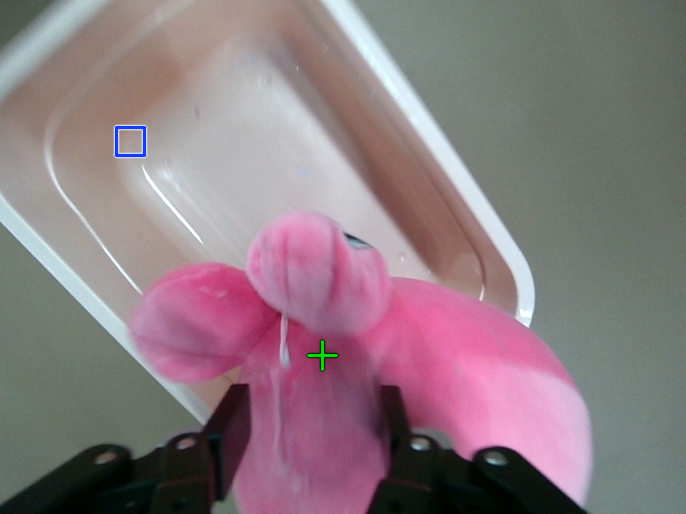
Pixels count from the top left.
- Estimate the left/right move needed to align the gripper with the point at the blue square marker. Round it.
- 18 centimetres to the left.
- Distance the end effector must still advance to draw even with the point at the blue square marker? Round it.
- 22 centimetres.
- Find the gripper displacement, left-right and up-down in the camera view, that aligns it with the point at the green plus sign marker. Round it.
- 0 centimetres to the right / 2 centimetres up.
